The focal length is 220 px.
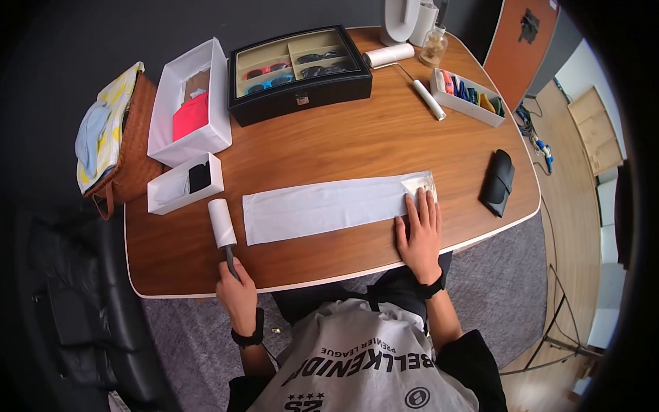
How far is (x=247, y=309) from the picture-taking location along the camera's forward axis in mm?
353

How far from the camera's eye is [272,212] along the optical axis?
44.9 centimetres

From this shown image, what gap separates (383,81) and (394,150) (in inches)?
8.21

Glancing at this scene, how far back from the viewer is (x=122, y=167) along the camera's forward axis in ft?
1.075

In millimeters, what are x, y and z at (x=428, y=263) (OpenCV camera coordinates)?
(193, 108, 377)

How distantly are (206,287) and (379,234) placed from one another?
446mm

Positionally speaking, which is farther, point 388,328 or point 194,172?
point 194,172

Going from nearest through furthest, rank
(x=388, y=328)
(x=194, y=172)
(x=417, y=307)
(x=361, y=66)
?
(x=388, y=328) → (x=361, y=66) → (x=194, y=172) → (x=417, y=307)

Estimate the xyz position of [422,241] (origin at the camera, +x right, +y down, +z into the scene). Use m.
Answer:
(0.182, 0.067, 0.389)

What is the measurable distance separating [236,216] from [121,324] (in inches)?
54.16

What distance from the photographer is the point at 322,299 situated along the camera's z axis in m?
0.595

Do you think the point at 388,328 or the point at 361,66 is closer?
the point at 388,328

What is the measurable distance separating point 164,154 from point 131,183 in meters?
0.136

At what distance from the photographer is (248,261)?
437mm

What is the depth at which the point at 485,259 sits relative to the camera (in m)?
1.023

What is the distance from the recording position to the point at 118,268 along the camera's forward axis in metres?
0.814

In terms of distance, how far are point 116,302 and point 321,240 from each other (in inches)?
58.15

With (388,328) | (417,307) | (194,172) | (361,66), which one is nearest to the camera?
(388,328)

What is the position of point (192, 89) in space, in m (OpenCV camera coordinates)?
(-0.424, -0.384, 0.515)

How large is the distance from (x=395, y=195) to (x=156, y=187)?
598 mm

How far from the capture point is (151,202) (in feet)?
1.408

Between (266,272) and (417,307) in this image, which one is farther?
(417,307)

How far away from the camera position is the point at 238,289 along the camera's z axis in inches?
14.11
